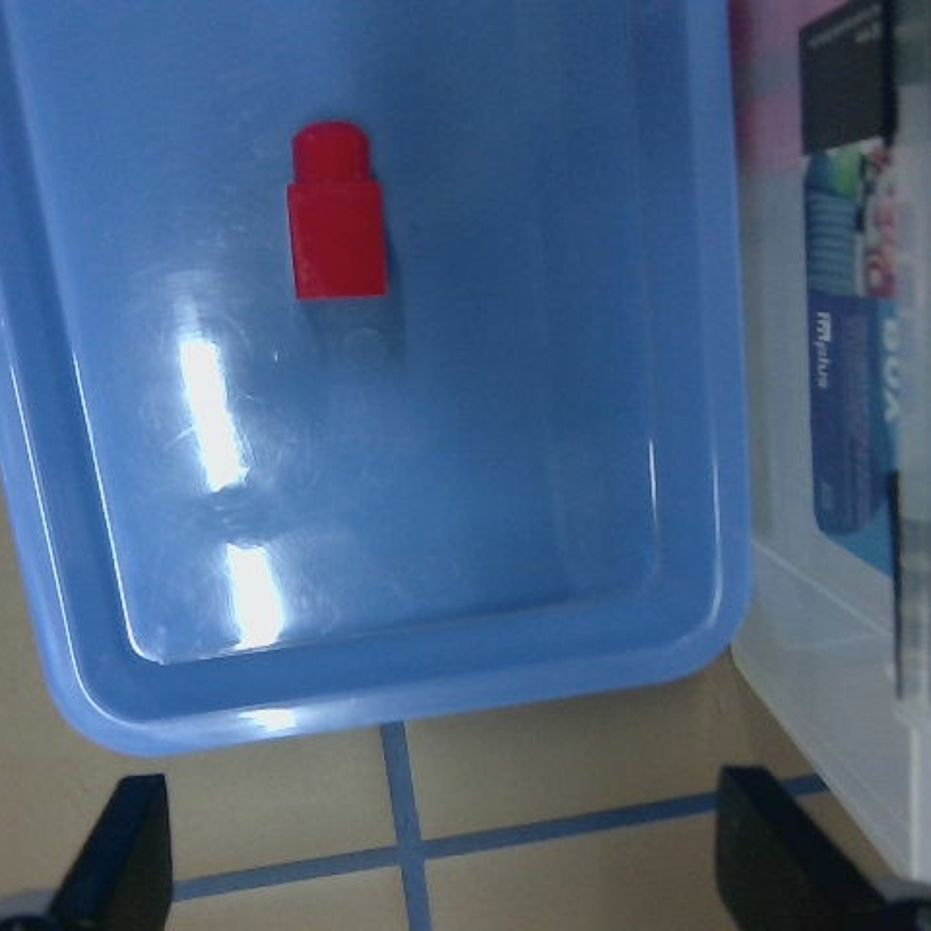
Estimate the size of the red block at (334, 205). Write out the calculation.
Real span: about 5.9 cm
Endpoints: (328, 122), (342, 298)
Span in the image = sqrt((342 - 328)^2 + (298 - 122)^2) = 177 px
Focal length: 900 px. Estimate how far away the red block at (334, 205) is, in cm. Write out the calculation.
Distance = focal length * real span / span in the image = 900 * 5.9 / 177 = 30.0 cm
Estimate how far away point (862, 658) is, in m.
0.240
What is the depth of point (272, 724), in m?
0.337
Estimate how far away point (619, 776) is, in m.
0.384
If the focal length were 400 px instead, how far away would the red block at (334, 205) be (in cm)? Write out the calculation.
Distance = focal length * real span / span in the image = 400 * 5.9 / 177 = 13.3 cm
